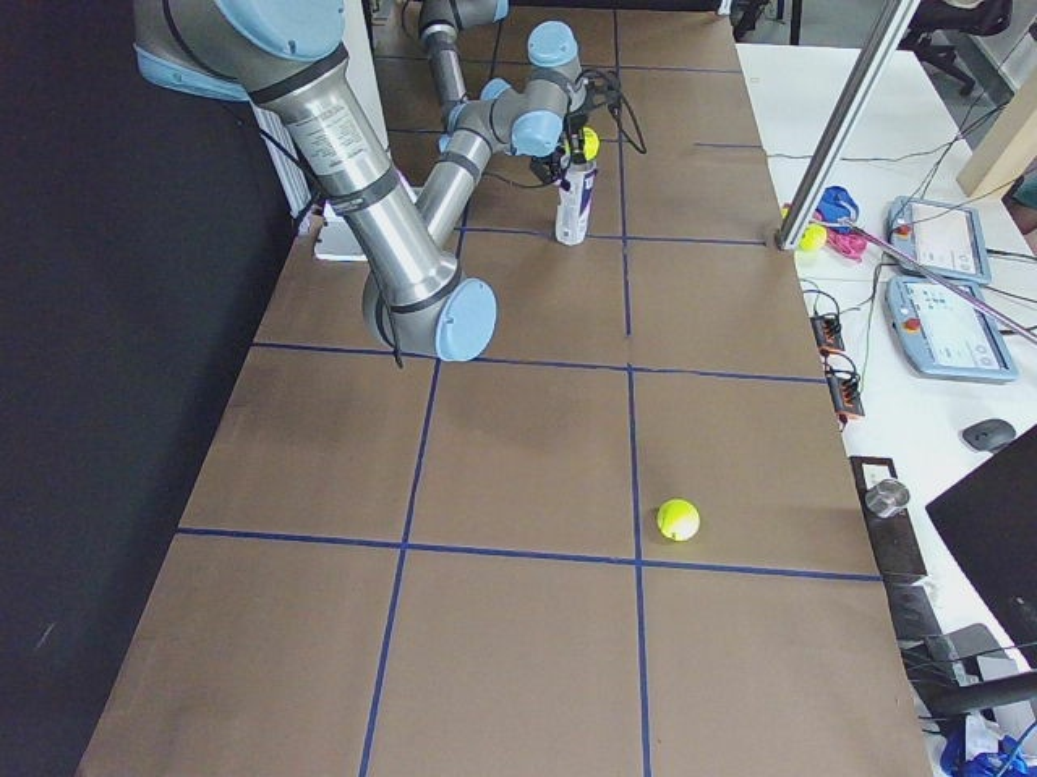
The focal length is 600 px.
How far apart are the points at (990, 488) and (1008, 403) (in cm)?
59.3
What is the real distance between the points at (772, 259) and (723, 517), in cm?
68.1
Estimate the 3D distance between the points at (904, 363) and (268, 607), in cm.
140.7
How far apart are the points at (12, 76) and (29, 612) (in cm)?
70.6
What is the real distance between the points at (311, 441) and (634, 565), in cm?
63.5
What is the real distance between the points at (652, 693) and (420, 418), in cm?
61.7
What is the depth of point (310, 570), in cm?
99.8
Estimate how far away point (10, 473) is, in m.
0.777
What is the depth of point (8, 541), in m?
0.787
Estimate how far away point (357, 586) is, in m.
0.983
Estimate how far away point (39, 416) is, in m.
0.819
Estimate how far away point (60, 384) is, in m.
0.850
